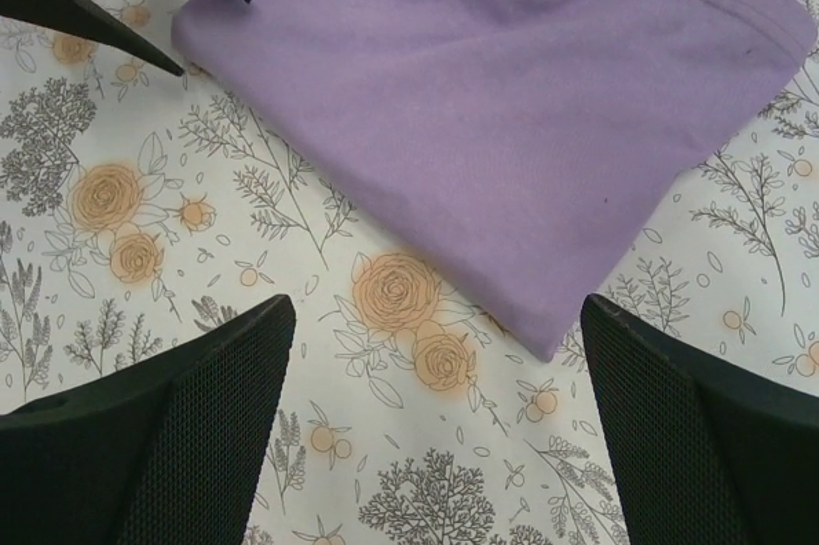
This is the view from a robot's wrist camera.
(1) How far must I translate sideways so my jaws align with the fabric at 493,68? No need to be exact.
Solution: 1 inch to the right to line up with the fabric at 493,68.
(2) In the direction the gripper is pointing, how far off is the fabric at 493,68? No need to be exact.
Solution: Something like 7 inches.
